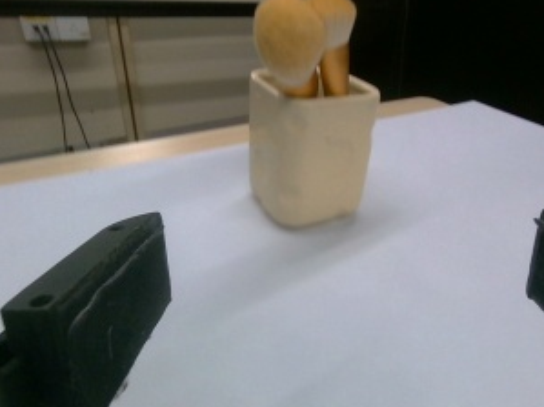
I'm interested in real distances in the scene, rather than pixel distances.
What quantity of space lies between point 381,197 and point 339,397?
0.21 metres

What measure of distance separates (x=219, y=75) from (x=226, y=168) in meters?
1.27

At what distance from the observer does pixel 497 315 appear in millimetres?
247

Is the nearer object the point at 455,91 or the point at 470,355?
the point at 470,355

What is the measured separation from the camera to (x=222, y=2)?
1062mm

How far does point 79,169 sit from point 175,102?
1.17 m

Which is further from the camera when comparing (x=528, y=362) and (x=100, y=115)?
(x=100, y=115)

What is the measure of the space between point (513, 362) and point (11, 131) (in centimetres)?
144.1

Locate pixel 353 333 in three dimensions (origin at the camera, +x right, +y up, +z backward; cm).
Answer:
(4.9, -7.8, -23.4)

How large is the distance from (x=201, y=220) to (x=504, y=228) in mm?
263

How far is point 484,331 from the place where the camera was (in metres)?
0.23

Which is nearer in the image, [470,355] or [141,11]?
[470,355]

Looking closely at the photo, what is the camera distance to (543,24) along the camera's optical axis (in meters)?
0.93

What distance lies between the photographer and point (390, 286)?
0.27m

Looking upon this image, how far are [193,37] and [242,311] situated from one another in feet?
4.61

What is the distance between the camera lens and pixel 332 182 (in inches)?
11.89

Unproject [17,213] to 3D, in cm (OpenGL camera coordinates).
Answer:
(-19.9, -0.8, -32.9)

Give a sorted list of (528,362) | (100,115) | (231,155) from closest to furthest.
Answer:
(528,362) < (231,155) < (100,115)

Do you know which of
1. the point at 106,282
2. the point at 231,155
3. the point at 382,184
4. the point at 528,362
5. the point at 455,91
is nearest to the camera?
the point at 106,282

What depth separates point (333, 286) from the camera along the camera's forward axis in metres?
0.27

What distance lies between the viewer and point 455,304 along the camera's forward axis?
0.26 meters

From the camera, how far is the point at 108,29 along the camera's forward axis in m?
1.29

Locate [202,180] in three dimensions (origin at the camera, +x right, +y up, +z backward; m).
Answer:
(-0.065, 0.022, -0.384)
